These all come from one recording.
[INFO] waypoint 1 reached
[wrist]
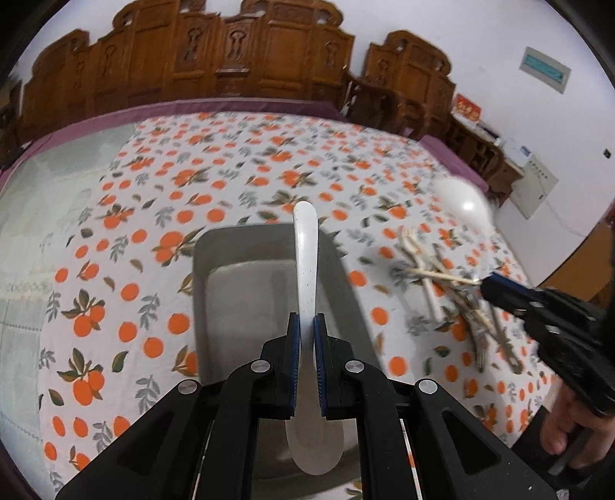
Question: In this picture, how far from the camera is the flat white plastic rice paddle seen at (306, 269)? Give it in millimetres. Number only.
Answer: 129

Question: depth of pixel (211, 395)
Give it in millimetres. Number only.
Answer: 68

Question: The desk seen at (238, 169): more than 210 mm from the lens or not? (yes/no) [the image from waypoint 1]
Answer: Yes

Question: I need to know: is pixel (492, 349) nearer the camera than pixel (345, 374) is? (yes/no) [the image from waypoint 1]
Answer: No

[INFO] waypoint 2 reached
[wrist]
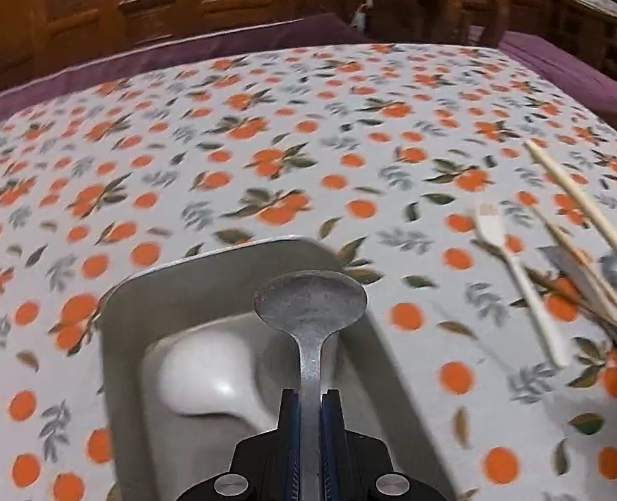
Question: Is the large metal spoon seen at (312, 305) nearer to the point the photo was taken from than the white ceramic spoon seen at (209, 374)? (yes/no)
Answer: Yes

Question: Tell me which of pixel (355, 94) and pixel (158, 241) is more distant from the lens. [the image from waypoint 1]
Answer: pixel (355, 94)

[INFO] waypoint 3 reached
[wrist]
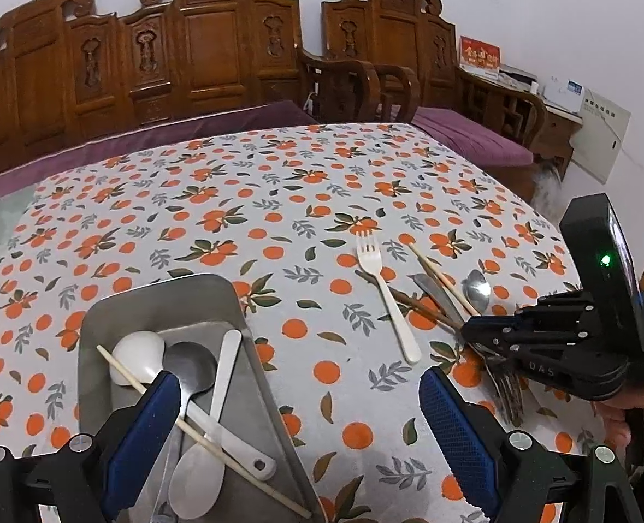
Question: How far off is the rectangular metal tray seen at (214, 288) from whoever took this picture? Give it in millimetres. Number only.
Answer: 249

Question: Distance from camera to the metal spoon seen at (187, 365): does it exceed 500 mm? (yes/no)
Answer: No

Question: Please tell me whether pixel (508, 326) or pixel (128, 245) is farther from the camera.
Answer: pixel (128, 245)

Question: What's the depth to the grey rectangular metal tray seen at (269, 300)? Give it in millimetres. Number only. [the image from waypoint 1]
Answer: 217

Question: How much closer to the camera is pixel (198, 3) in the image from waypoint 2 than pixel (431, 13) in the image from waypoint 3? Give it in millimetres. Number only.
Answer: 205

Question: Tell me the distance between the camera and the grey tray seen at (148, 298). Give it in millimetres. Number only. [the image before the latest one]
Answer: 206

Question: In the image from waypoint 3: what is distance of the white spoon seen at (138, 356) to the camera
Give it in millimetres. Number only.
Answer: 211

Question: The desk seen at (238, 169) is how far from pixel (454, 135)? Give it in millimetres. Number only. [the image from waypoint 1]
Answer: 1540

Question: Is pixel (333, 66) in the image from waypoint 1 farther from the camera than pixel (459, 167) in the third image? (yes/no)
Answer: Yes

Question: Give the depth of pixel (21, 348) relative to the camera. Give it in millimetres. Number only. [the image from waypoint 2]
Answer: 227

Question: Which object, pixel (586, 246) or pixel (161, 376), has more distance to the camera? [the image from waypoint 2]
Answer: pixel (586, 246)

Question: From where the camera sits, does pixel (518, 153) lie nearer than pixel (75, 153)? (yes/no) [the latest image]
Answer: No

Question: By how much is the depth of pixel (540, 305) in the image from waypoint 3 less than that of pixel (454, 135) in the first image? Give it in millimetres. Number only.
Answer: 937

